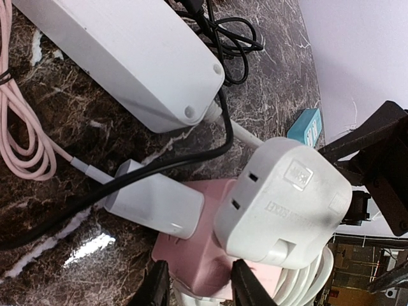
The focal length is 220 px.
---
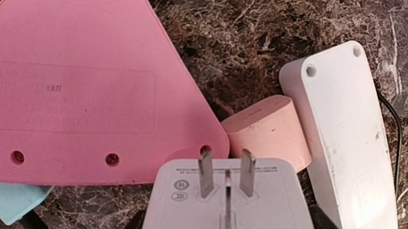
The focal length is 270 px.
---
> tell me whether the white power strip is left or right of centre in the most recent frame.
right
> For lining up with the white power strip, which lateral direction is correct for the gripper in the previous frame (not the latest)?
left
